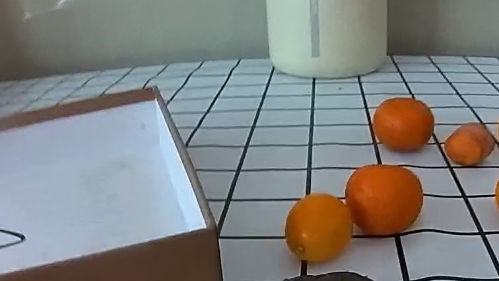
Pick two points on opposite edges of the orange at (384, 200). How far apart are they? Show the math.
Physical span: about 3.5 cm
Opposite edges: (384, 164), (384, 235)
Span in pixels = 235 - 164 = 71 px
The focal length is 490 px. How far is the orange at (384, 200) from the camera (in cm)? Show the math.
Depth = focal length * physical span / span in pixels = 490 * 3.5 / 71 = 24.2 cm
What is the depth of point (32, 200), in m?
0.296
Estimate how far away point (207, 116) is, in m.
0.425
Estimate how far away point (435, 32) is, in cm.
60.0
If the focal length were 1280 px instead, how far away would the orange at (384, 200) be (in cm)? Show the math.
Depth = focal length * physical span / span in pixels = 1280 * 3.5 / 71 = 63.1 cm
